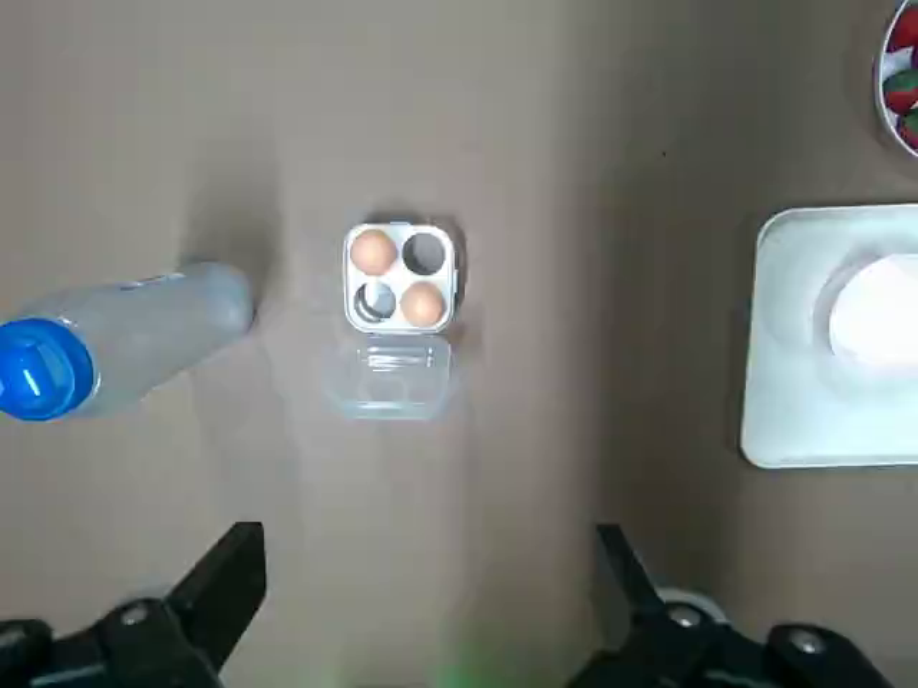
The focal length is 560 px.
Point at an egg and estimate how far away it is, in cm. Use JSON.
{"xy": [373, 252], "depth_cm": 50.0}
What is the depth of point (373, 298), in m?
0.54
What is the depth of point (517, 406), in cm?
58.1
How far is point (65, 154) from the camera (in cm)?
53.0
